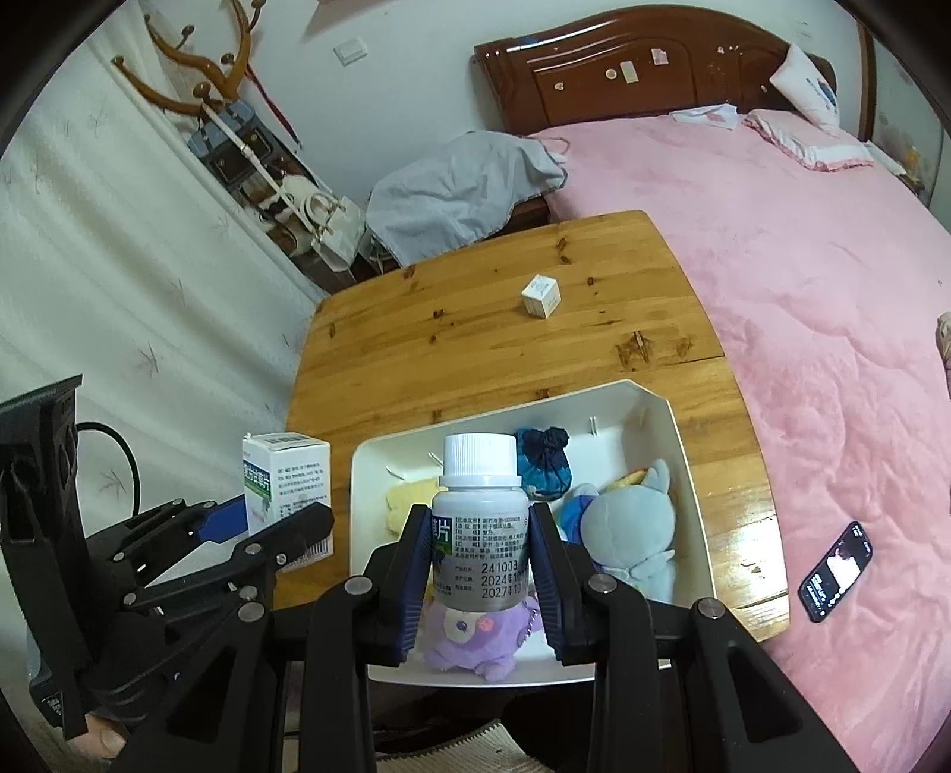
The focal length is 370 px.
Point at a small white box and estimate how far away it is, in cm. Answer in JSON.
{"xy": [542, 296], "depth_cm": 44.1}
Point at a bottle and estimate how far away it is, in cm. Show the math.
Pixel: (480, 519)
Opposite edges: (432, 522), (528, 522)
Apparent span = 528 - 432 = 96 px
Actual span ≈ 2.9 cm
Depth = focal length * actual span / apparent span = 370 * 2.9 / 96 = 11.2 cm
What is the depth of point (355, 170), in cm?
103.8
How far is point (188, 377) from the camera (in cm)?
46.4
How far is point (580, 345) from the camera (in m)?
0.438
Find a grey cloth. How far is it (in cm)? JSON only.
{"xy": [453, 197], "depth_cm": 86.6}
